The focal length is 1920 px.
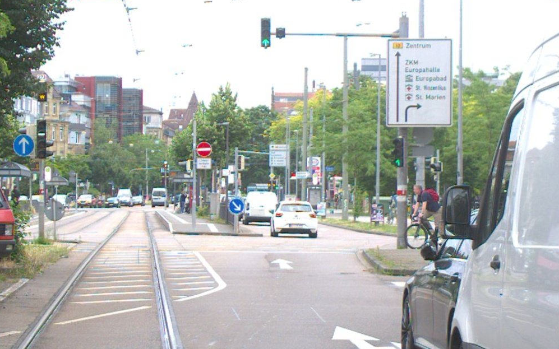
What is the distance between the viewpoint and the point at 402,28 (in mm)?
52914

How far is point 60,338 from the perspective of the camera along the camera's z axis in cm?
1989

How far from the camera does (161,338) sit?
786 inches

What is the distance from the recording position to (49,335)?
2032 centimetres

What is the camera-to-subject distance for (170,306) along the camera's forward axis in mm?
25769

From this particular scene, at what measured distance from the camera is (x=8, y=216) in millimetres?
31358

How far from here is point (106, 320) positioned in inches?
895

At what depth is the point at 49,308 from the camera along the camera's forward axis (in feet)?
81.3

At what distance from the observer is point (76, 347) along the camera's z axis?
18.5 metres
